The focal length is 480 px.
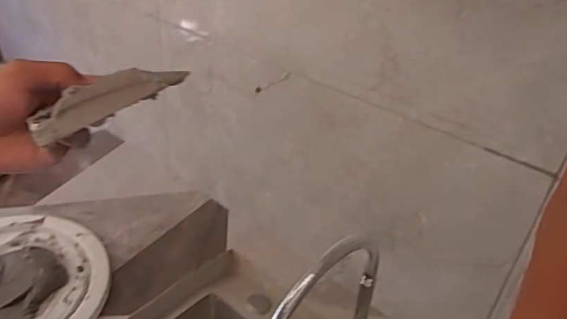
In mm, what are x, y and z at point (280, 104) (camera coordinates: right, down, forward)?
(-6, -76, 664)

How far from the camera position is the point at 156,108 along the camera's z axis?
88.1cm

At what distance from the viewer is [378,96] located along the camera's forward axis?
565 mm

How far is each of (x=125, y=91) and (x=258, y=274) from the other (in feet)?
1.73

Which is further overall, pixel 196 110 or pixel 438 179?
pixel 196 110

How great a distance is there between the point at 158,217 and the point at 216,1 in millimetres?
378

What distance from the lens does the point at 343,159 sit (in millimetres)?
633

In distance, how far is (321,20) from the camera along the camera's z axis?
56.3cm

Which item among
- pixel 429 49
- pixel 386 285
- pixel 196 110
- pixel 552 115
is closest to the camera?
pixel 552 115

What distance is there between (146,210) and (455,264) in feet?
1.67

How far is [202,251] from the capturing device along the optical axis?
2.490 ft

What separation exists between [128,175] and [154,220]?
0.14m

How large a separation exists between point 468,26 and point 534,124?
0.11m

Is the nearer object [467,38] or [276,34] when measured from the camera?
[467,38]

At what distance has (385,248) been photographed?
636mm

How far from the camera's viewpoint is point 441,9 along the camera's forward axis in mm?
478

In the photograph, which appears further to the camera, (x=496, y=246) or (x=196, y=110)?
(x=196, y=110)

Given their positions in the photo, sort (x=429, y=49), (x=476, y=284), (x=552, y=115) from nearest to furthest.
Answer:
(x=552, y=115), (x=429, y=49), (x=476, y=284)

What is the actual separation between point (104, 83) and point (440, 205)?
1.312ft

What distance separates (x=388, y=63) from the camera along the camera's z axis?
53.8cm

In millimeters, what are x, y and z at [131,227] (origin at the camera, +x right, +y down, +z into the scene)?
(-256, 115, 794)

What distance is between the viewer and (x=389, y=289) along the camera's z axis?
0.67 meters

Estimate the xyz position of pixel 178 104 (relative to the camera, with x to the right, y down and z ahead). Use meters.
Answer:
(-0.184, -0.095, 0.830)
